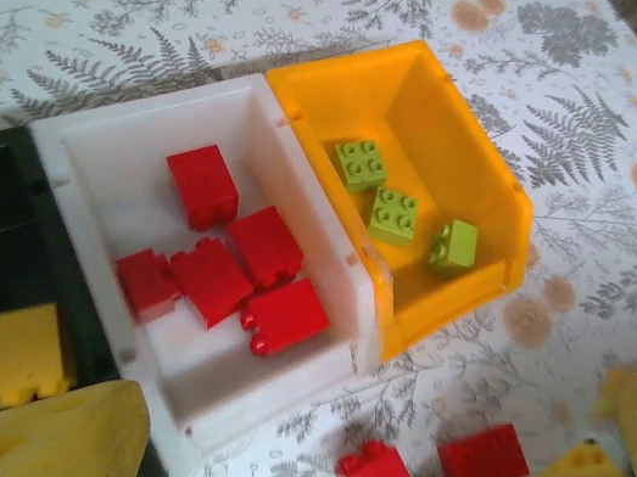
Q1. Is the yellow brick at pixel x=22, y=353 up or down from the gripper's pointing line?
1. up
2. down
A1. 2

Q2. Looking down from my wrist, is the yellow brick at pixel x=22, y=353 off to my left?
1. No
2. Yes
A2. 2

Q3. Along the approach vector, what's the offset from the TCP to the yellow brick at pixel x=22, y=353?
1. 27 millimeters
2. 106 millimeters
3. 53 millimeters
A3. 2

